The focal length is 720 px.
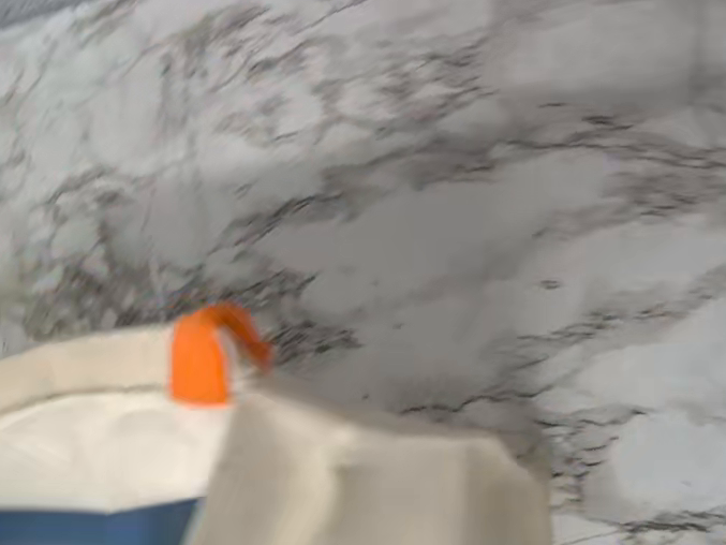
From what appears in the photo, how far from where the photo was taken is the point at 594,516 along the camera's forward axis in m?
0.389

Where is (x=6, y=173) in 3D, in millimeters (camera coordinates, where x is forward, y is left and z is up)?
(682, 368, 97)

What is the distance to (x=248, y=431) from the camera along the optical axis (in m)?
0.205

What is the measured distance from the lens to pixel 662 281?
0.414 meters

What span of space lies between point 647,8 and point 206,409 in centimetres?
35.2

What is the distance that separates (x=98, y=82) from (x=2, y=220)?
0.526 ft

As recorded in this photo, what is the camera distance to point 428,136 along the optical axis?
1.632ft

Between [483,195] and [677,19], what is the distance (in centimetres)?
13.2

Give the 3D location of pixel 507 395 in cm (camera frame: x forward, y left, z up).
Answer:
(42.4, -7.2, -6.3)

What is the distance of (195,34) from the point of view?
24.61 inches

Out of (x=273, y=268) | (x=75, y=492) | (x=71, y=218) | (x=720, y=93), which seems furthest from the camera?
(x=71, y=218)

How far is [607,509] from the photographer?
15.31 inches

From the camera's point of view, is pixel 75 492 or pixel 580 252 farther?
pixel 580 252

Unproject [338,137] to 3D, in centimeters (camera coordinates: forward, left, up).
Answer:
(52.7, 2.3, 9.0)

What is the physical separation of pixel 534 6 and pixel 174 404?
1.165 ft

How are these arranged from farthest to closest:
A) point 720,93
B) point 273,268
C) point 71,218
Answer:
point 71,218, point 273,268, point 720,93

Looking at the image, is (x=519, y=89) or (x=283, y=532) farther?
(x=519, y=89)

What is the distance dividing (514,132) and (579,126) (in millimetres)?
35

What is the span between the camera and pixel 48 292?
600mm

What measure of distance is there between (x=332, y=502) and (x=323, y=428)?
26mm

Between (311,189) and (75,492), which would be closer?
(75,492)

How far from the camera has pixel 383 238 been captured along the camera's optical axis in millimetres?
485

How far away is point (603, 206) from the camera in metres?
0.438
